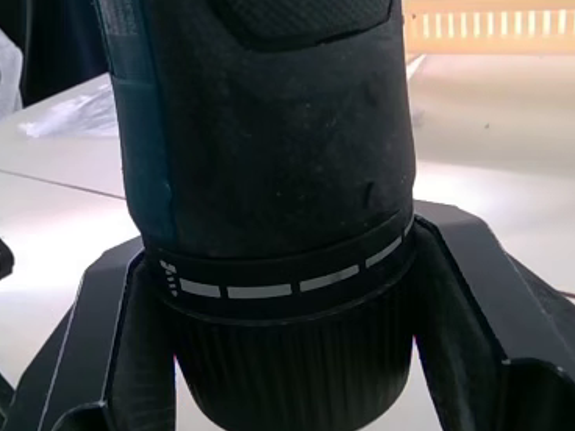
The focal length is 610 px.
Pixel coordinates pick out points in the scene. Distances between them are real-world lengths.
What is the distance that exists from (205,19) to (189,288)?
32 millimetres

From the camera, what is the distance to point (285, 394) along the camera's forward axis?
0.08 m

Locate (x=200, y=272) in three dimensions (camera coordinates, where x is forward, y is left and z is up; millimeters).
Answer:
(72, 10, -7)

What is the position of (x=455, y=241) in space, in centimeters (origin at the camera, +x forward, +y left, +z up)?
(7.8, -2.1, -0.3)

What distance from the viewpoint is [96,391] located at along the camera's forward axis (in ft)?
0.20

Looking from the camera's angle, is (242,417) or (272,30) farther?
(242,417)

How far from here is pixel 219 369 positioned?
0.08 meters

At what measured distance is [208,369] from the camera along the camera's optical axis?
81 mm

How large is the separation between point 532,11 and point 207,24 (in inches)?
15.76

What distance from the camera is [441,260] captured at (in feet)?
0.25

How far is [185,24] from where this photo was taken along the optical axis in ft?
0.20

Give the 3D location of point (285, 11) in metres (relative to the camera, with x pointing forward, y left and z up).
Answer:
(0.062, 0.000, 0.021)

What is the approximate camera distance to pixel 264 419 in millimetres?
83

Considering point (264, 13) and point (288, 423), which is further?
point (288, 423)

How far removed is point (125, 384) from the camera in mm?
64

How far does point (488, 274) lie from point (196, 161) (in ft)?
0.11

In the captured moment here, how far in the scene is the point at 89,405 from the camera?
2.30 inches

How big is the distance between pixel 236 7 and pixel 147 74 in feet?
0.04

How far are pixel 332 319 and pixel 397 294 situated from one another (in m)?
0.01
